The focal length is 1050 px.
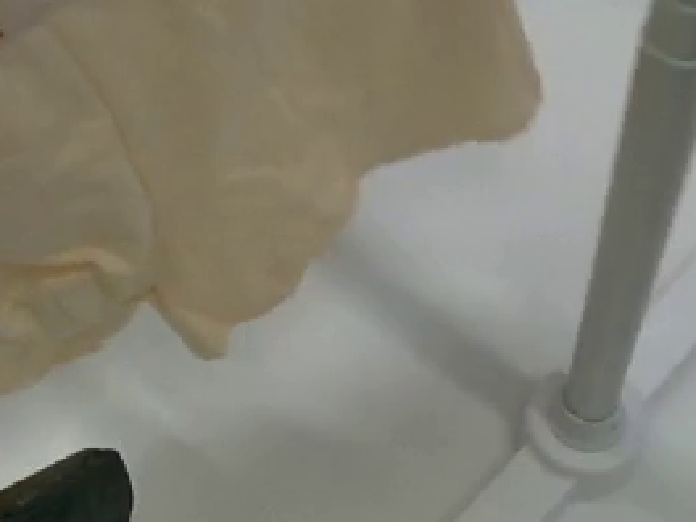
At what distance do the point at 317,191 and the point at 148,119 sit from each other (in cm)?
7.8

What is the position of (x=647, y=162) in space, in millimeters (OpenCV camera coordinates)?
(89, -29, 305)

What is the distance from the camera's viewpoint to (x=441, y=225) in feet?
1.83

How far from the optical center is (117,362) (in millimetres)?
523

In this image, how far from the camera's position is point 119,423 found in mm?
505

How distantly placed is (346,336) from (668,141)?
0.26 meters

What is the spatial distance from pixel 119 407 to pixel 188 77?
0.773 feet

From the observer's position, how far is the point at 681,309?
0.50 metres

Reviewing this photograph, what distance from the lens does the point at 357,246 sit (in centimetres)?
55.3

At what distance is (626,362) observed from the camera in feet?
1.33

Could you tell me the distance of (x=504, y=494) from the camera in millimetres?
455

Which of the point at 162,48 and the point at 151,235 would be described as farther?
the point at 151,235

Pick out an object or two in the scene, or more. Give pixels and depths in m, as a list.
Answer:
- underwear (11, 217): 0.323 m

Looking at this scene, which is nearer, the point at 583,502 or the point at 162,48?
the point at 162,48

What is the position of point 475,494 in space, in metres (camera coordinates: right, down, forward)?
(0.059, 0.108, 0.474)

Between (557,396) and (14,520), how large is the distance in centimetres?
36.9

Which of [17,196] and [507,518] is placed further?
[507,518]

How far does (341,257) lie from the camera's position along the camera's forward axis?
55.0cm
